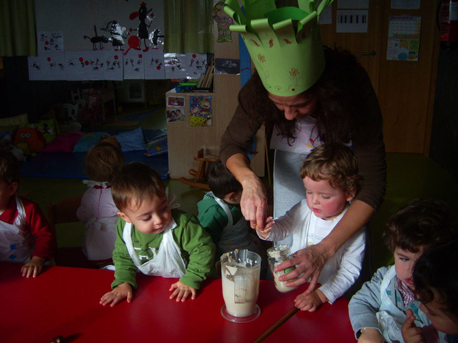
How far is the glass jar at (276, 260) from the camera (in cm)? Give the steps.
Edge pixels: (274, 245), (288, 292)
True span ≈ 12.8 cm
Span in the image = √((288 - 274)² + (292 - 245)²) = 49 px
Focal length ≈ 410 px
Depth = focal length × true span / span in the image = 410 × 12.8 / 49 = 107.1 cm
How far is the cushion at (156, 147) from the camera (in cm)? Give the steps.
Edge pixels: (146, 149), (167, 149)
True span ≈ 26.1 cm
Span in the image = 167 - 146 = 21 px
Depth = focal length × true span / span in the image = 410 × 26.1 / 21 = 509.6 cm
